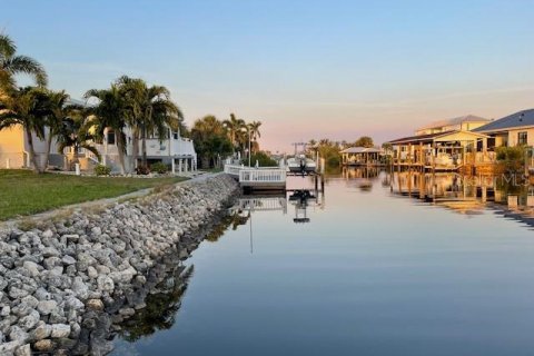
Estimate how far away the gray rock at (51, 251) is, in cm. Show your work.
Edge pixels: (41, 253), (59, 251)
Actual size ≈ 32.9 cm
Apparent size = √((59 - 41)² + (253 - 251)²) = 18 px
Focal length ≈ 540 px
Depth = focal length × actual size / apparent size = 540 × 32.9 / 18 = 987.0 cm
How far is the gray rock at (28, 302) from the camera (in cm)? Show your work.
Edge pixels: (21, 301), (38, 301)
Actual size ≈ 25.4 cm
Apparent size = 38 - 21 = 17 px
Depth = focal length × actual size / apparent size = 540 × 25.4 / 17 = 806.8 cm
